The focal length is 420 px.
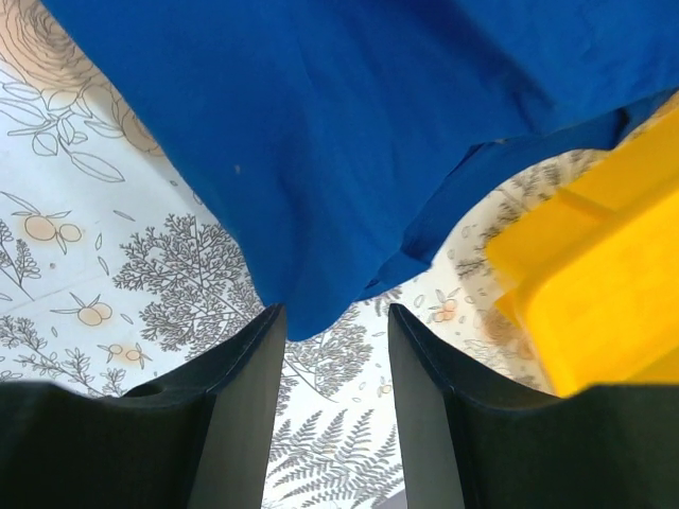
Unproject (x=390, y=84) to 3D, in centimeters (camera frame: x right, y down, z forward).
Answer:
(2.1, -7.2, 17.0)

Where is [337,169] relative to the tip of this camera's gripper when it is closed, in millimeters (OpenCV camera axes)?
(1, -54, 15)

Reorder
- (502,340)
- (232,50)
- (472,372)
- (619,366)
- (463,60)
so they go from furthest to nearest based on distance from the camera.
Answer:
1. (619,366)
2. (502,340)
3. (463,60)
4. (232,50)
5. (472,372)

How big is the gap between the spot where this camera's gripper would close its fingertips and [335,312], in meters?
0.04

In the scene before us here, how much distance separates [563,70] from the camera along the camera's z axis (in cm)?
19.0

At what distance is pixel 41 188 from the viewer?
0.543ft

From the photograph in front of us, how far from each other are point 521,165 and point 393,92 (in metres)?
0.09

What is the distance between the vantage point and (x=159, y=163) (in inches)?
6.84

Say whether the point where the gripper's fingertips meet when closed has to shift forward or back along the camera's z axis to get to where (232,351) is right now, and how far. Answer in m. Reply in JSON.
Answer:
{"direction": "back", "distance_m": 0.052}

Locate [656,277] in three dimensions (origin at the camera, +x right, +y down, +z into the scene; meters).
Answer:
(0.229, 0.013, 0.299)

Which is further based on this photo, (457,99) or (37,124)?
(457,99)

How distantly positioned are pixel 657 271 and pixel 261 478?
316 millimetres

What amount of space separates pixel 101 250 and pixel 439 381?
0.542 feet

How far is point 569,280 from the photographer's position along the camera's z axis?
18.7 cm

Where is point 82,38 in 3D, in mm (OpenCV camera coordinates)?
(-80, -68, 128)

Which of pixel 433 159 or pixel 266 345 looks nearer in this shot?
pixel 266 345

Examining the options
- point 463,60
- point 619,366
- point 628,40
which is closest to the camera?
point 463,60

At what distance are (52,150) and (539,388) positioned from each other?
0.35 m

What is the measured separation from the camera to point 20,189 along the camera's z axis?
16.4cm

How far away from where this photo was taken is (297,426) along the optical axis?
10.79 inches

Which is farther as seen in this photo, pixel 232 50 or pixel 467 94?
pixel 467 94

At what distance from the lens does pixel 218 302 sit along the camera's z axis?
21.3 cm

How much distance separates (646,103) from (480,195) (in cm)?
9.9

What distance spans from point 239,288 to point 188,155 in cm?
8.3

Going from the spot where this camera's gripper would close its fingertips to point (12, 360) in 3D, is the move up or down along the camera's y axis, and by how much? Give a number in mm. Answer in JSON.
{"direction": "down", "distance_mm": 29}

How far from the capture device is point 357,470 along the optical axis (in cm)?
31.5

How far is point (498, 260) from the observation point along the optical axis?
0.23 m
